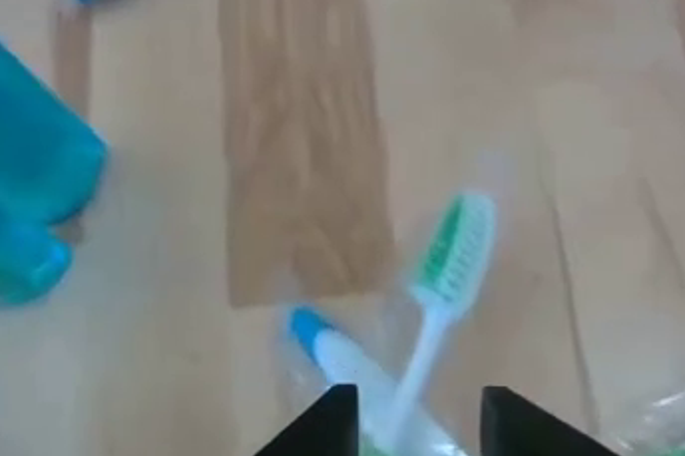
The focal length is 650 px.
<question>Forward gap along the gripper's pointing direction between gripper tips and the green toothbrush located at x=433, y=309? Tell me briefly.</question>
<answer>About 5.8 centimetres.</answer>
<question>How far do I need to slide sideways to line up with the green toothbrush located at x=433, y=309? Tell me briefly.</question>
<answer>Estimate: 0.8 centimetres to the right.</answer>
